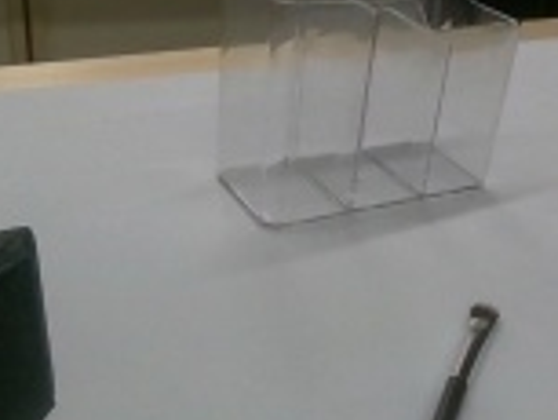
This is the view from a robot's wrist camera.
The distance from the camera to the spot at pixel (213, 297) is 302 mm.
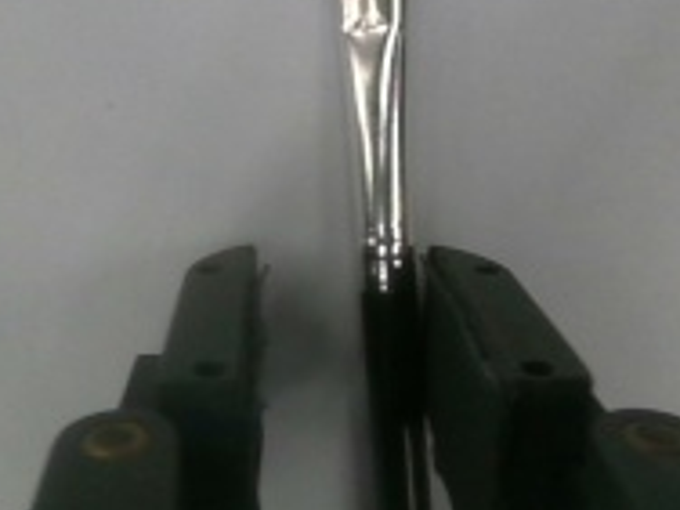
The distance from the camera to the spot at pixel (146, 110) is 101 mm.
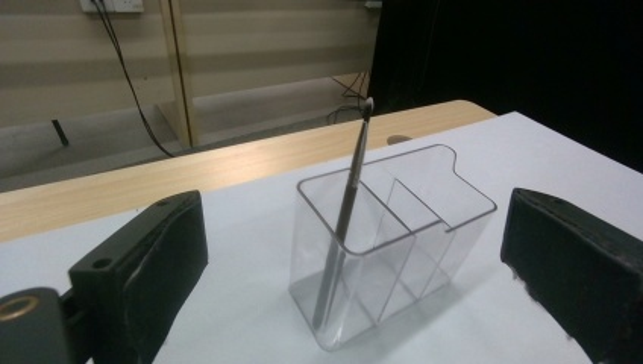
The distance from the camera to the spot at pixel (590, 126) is 910 mm.
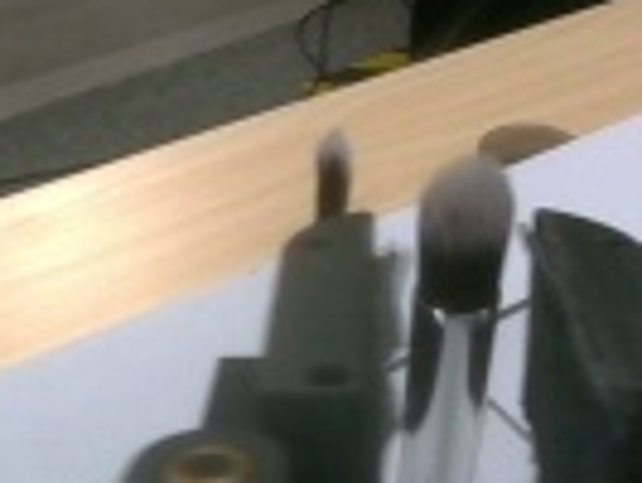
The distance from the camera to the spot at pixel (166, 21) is 1846 mm.
